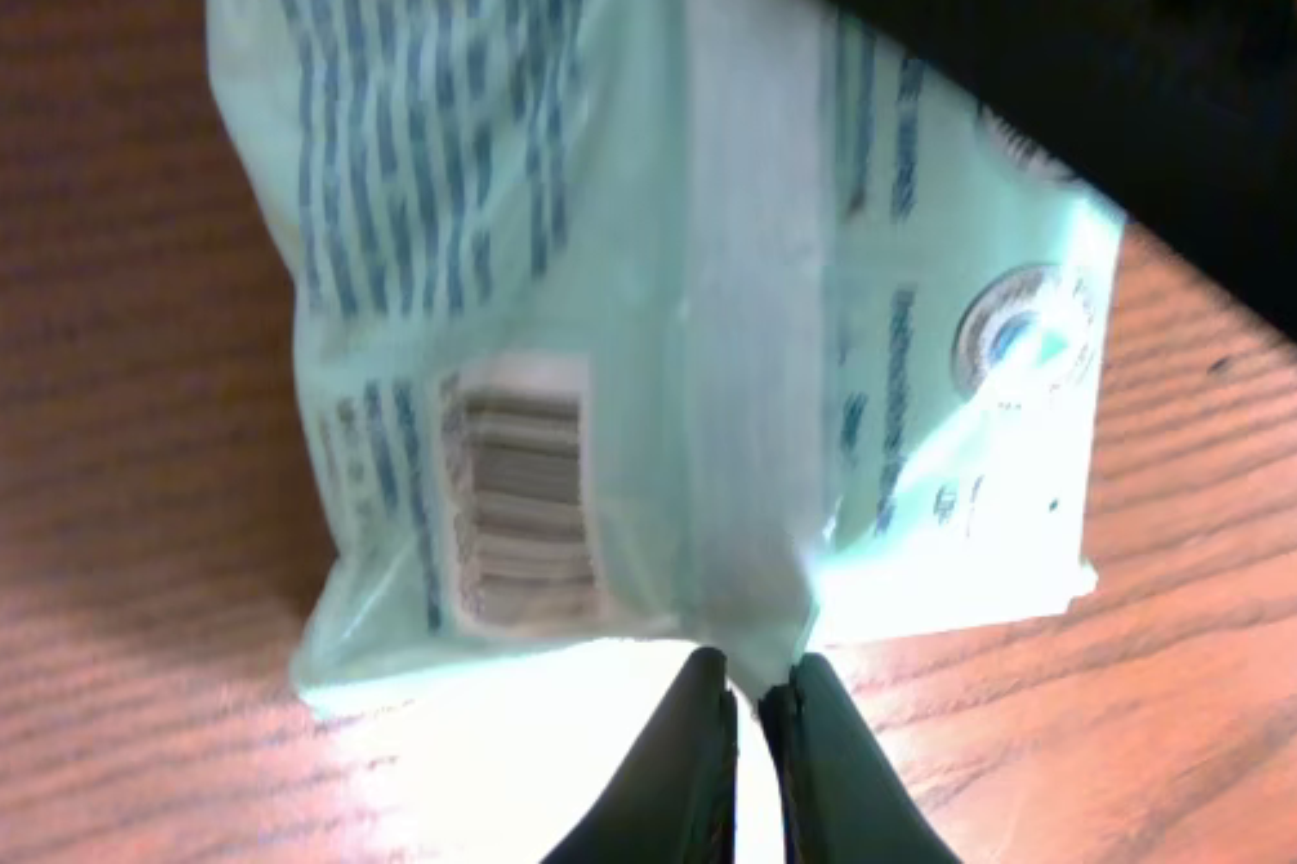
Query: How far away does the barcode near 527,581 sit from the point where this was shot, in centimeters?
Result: The barcode near 527,581 sits about 8.7 centimeters away.
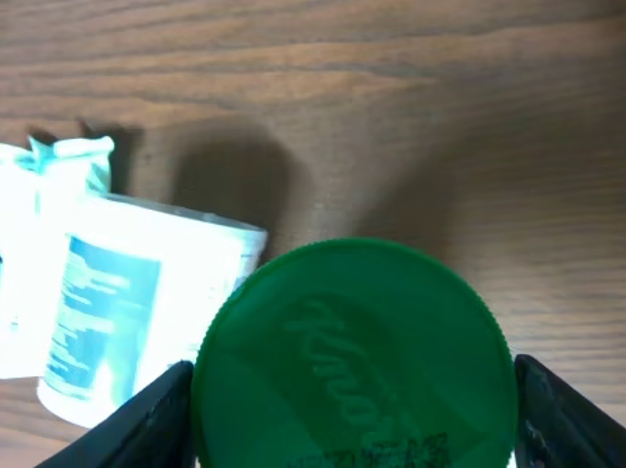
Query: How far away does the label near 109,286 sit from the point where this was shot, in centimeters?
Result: The label near 109,286 sits about 16.1 centimeters away.
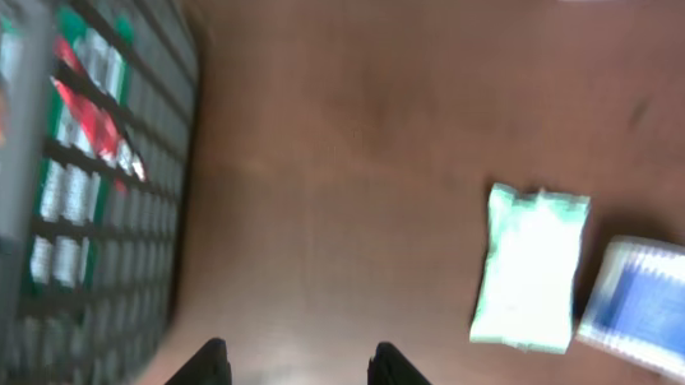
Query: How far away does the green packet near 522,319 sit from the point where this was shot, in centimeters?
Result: The green packet near 522,319 sits about 37.2 centimeters away.
